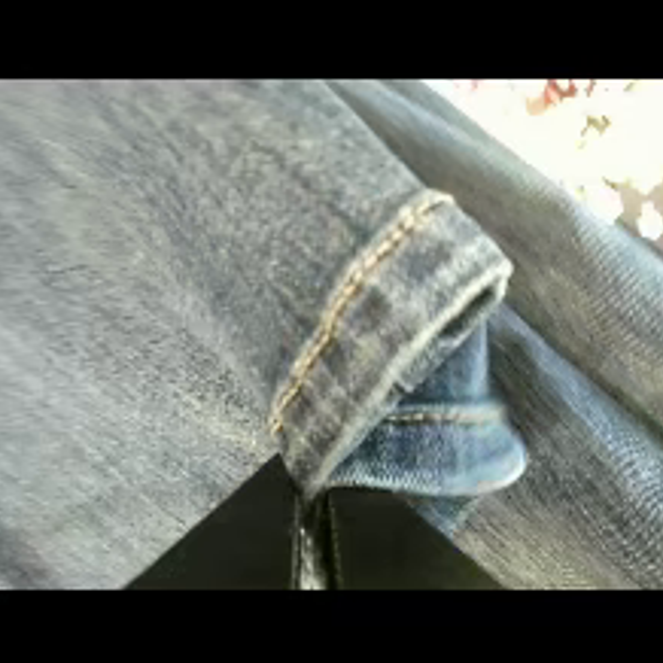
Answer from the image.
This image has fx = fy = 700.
The camera sees the point at 144,558 at a depth of 23 cm.
The camera sees the point at 454,558 at a depth of 11 cm.
The camera sees the point at 360,567 at a depth of 10 cm.
The camera sees the point at 363,542 at a depth of 11 cm.
